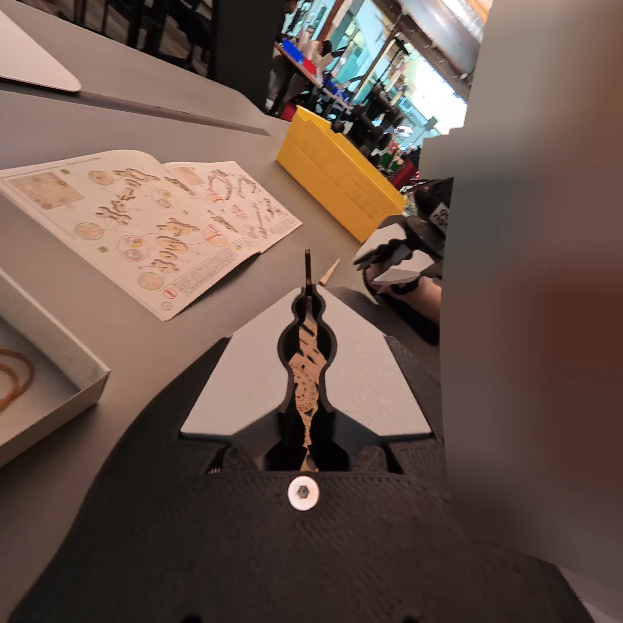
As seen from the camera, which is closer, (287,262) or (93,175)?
(93,175)

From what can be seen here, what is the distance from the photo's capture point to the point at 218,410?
70 millimetres

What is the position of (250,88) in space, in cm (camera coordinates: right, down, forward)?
(-22.2, -81.0, 94.8)

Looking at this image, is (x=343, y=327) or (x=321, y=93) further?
(x=321, y=93)

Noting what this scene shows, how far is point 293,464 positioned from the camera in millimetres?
173

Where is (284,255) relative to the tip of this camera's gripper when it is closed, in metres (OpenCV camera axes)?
(-0.034, -0.057, 0.181)

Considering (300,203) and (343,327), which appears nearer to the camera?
(343,327)

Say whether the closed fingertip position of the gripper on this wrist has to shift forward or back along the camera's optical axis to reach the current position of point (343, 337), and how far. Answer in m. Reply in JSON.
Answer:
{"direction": "back", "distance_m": 0.057}

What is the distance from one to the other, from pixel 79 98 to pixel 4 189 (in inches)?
7.21

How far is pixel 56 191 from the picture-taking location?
0.593 feet

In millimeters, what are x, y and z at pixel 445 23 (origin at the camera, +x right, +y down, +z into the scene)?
(2358, -5042, 4582)

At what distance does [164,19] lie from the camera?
1.750m

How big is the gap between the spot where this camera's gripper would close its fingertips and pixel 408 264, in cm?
17.6

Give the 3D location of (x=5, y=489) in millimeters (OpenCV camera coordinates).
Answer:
(-115, 67, 99)

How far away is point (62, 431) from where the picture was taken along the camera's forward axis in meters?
0.117

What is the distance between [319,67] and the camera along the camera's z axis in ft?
12.533

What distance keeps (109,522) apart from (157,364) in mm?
123

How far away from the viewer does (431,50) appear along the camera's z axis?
4.932 m

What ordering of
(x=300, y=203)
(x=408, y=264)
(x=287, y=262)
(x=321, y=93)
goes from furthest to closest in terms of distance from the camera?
(x=321, y=93), (x=300, y=203), (x=287, y=262), (x=408, y=264)

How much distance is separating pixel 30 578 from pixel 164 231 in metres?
0.201

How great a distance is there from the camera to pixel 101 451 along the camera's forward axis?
0.121 metres

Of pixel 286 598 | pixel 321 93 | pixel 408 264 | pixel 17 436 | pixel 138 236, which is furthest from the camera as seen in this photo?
pixel 321 93

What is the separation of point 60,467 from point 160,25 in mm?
2706

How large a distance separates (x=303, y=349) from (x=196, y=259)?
0.401 ft

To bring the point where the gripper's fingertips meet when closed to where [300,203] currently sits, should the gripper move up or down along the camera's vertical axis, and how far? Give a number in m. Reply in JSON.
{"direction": "up", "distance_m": 0.184}

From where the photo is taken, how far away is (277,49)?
3592 millimetres

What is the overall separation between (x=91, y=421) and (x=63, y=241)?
12.0 cm
